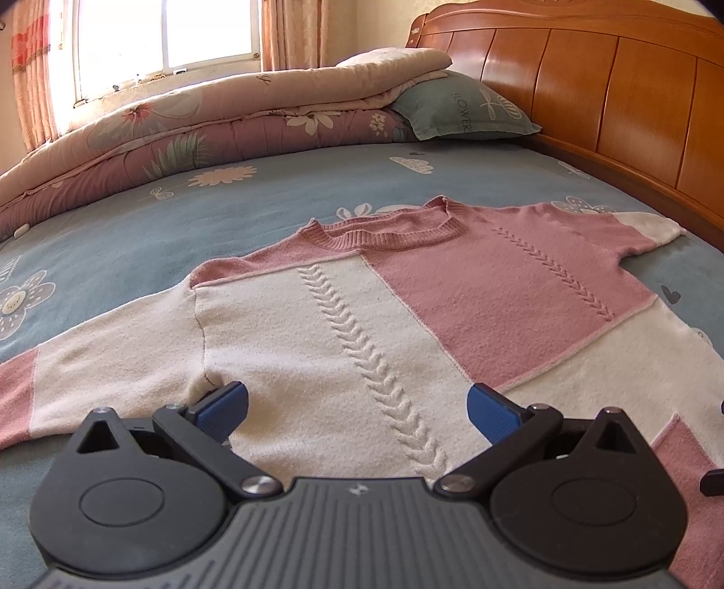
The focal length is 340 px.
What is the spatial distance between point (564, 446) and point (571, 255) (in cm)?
33.5

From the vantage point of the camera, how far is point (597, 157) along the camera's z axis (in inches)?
26.40

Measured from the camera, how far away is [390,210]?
0.438 metres

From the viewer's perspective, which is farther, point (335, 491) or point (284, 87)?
point (284, 87)

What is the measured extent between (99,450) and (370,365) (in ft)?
0.577

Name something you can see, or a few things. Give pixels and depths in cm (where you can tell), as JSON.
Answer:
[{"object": "headboard", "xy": [634, 113]}, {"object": "bed sheet", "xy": [226, 218], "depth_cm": 44.1}, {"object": "pillow", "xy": [462, 109], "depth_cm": 75.4}, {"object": "sweater", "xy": [362, 326], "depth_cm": 25.6}]

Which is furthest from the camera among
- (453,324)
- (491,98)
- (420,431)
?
(491,98)

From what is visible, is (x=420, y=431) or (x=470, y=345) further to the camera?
(x=470, y=345)

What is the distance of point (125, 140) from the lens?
0.601 metres

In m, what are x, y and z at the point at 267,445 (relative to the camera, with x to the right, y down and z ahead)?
(-0.049, 0.076, 0.168)

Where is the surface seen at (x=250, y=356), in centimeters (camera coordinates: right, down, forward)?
(-7.5, 3.5, 22.4)

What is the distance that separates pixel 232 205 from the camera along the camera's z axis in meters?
0.475

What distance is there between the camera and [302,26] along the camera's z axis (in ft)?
5.519

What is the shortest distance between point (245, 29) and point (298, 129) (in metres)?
1.886

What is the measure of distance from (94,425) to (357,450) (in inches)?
5.33

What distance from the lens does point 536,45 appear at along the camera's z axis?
731 millimetres

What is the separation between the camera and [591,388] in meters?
0.195

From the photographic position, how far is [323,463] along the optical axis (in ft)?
0.541
